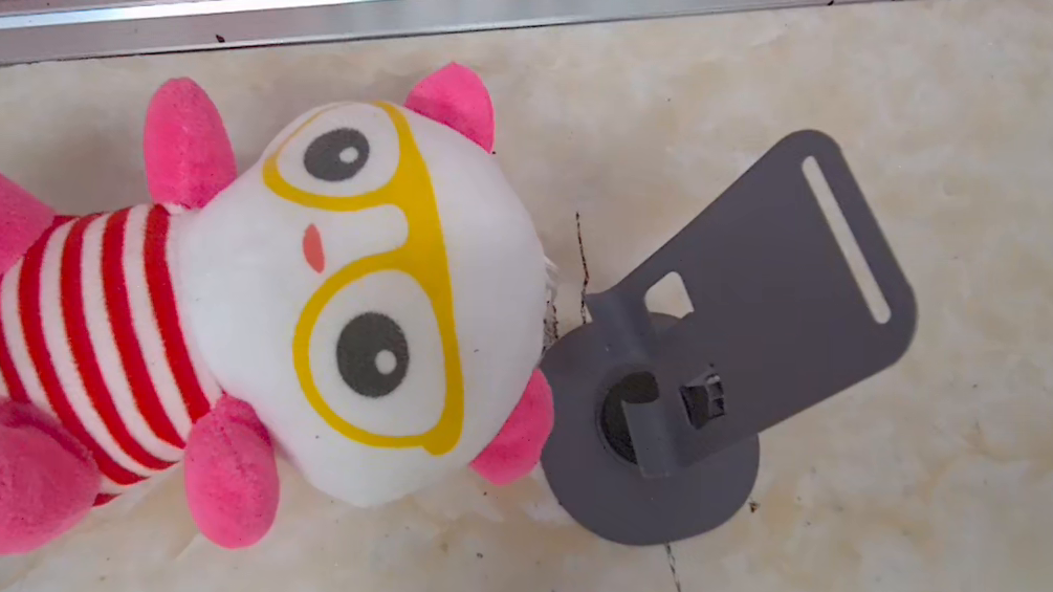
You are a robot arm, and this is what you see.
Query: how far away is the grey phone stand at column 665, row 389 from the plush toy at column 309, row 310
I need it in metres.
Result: approx. 0.105 metres
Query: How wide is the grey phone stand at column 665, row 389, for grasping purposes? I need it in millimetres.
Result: approx. 58 millimetres
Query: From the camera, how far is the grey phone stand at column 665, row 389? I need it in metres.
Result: approx. 0.209 metres
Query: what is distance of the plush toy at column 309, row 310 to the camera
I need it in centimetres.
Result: approx. 19.5 centimetres
